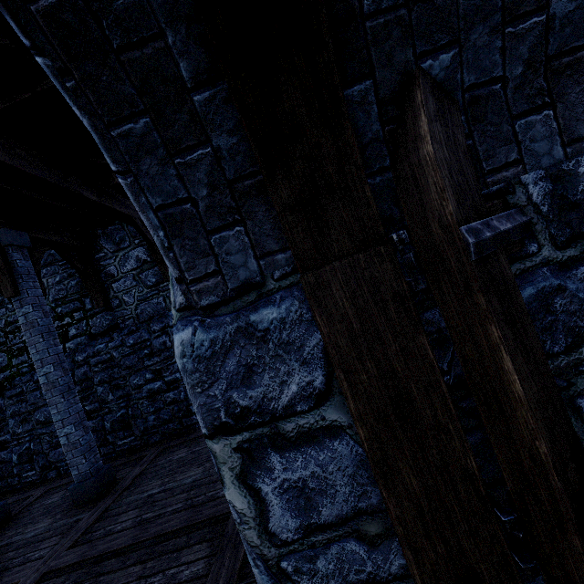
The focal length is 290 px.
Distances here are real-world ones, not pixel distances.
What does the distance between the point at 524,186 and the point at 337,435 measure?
1.32 m

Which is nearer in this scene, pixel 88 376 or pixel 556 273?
pixel 556 273

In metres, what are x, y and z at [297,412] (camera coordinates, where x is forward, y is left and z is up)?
(1.28, -0.03, -0.53)

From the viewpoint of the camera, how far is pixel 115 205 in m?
6.47

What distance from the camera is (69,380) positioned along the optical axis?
5836 mm

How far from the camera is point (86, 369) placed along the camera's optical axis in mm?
7832

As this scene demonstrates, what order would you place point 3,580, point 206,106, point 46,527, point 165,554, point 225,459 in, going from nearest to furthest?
point 206,106 < point 225,459 < point 165,554 < point 3,580 < point 46,527

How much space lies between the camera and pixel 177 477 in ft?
16.8

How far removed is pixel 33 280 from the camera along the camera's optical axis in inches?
231

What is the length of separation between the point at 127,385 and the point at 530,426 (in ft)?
28.2

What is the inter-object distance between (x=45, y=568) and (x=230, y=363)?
17.0 ft

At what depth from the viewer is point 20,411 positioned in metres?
8.09

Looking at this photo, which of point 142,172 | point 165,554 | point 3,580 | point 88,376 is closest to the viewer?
point 142,172

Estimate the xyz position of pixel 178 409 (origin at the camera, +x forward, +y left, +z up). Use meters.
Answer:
(7.43, 2.89, -2.98)

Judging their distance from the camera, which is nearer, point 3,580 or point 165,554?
point 165,554

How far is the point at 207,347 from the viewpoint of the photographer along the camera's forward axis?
1.31 meters

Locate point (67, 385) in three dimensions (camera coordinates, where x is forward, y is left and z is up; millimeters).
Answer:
(5766, 4423, -1847)

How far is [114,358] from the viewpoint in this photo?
25.4 feet

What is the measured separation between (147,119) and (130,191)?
0.93ft

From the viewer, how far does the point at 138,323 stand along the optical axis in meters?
8.03

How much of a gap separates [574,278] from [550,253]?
141mm

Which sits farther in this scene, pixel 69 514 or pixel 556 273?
pixel 69 514

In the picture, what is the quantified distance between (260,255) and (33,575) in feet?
18.5
